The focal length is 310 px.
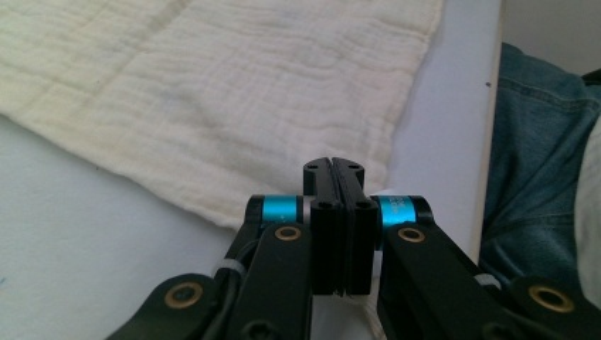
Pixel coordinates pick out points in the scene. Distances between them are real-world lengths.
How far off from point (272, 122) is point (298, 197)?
61 mm

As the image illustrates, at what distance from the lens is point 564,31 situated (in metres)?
1.143

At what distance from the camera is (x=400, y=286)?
0.065 m

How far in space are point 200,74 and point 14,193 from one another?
3.48 inches

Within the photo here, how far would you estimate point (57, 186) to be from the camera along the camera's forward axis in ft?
0.384

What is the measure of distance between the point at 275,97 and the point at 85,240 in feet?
0.313

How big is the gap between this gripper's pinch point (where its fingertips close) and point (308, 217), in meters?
0.033

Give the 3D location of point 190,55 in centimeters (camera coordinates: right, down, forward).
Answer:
(-5.6, -5.8, 15.7)

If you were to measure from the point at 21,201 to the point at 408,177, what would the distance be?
0.150m

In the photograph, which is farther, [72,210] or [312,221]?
[72,210]

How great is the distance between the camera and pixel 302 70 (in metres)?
0.156

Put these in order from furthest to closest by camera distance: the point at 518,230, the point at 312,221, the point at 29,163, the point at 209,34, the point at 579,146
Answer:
the point at 579,146
the point at 518,230
the point at 209,34
the point at 29,163
the point at 312,221

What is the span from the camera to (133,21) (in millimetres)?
168

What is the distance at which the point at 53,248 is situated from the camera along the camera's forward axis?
0.347ft

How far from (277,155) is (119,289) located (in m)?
0.074

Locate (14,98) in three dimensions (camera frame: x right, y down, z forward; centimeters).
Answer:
(-12.8, -3.2, 13.7)

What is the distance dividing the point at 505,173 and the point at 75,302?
293 millimetres

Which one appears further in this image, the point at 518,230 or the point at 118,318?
the point at 518,230

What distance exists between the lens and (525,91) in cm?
27.5

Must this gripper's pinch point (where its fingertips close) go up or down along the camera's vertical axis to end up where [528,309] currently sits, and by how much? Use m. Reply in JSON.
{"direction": "down", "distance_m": 0.017}

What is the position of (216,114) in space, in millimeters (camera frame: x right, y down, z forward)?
(-38, -25, 139)

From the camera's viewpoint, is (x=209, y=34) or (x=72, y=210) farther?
(x=209, y=34)

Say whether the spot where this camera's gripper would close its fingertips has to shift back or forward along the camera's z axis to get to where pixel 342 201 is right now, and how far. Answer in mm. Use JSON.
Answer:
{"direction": "back", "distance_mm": 31}

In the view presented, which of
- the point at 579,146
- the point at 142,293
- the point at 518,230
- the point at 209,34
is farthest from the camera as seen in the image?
the point at 579,146

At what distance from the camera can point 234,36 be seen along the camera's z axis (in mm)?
166

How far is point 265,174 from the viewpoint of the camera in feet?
0.410

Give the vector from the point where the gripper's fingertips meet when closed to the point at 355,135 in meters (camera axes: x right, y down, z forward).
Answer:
(0.015, -0.023, 0.024)
